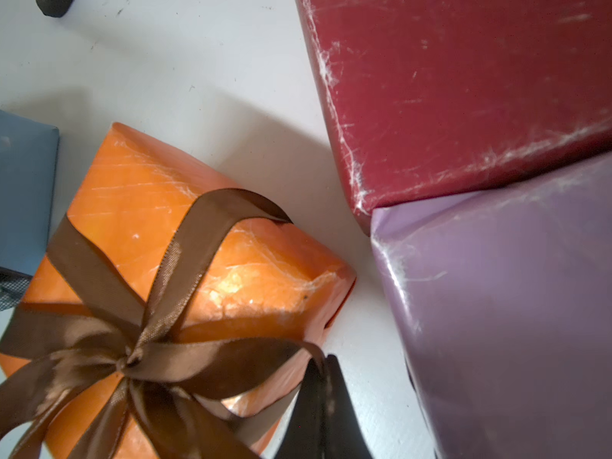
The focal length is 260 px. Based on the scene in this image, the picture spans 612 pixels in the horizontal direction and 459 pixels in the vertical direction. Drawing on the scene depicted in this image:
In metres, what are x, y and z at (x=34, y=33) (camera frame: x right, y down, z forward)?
(-0.300, -0.203, 0.299)

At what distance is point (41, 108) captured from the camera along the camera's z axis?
0.279m

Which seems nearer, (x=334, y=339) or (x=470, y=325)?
(x=470, y=325)

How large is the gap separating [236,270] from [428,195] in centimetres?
7.5

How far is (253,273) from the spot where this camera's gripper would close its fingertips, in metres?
0.042

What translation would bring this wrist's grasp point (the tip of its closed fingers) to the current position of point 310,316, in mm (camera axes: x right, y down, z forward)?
(-4, -17, 6)

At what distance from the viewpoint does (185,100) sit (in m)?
0.221

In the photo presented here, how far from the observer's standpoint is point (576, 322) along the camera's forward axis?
0.068 m

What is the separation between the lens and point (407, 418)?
14.8cm

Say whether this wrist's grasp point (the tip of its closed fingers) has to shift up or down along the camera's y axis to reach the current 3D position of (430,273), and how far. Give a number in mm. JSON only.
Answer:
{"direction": "up", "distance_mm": 36}

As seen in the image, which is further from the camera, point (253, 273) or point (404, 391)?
point (404, 391)

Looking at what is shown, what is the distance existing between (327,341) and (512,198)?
0.127 m

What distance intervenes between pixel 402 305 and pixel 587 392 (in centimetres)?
5.1

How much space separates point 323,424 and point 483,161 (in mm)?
87

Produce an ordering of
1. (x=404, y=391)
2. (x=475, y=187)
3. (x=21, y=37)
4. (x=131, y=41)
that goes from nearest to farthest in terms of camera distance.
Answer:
(x=475, y=187)
(x=404, y=391)
(x=131, y=41)
(x=21, y=37)

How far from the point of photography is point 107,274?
0.390 ft

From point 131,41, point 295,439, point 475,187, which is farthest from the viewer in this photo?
point 131,41

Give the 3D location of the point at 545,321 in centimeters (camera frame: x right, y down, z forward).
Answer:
(6.9, 2.5, 7.0)

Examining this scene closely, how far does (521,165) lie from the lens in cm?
8.0

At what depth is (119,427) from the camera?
0.341ft

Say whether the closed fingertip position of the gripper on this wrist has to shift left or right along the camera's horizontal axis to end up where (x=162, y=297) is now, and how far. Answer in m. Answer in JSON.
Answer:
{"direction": "left", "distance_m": 0.063}

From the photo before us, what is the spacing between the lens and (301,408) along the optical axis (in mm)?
70

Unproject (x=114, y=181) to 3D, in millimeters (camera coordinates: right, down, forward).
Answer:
(-90, -21, 126)

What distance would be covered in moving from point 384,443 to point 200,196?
164mm

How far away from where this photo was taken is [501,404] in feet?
0.237

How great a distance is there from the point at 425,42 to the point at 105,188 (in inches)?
5.94

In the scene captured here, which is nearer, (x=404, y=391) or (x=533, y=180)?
(x=533, y=180)
